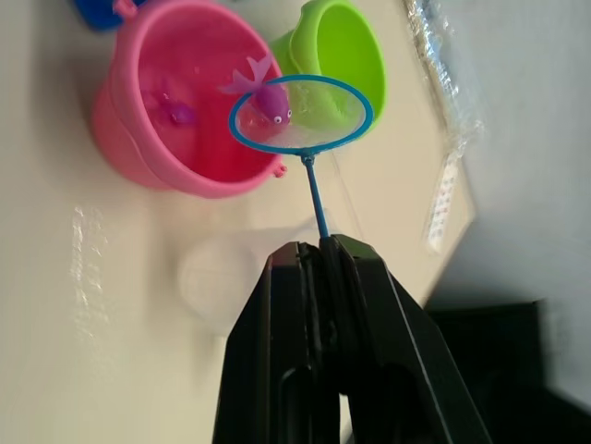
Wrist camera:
> Hey, which is nearer the camera, pixel column 427, row 88 or pixel column 336, row 279? Reply in plain English.
Looks like pixel column 336, row 279.
> Report the depth value at pixel column 62, row 167. Reply in plain English.
The camera is 22.2cm from pixel column 62, row 167.
> Identify whichever of pixel column 80, row 283 and pixel column 465, row 205 lies farther from the camera. Reply in plain English.
I think pixel column 465, row 205.
> How far is pixel column 335, row 179 from me, looking through this camera? Reply in plain English.
Depth: 41.8cm.
> Distance of pixel column 247, row 176 from the lens? Reply in plain English.
Close to 23.2cm.
> What distance separates pixel column 427, row 88 from pixel column 62, row 167? Reply in plain English.
Roughly 56.2cm in a straight line.
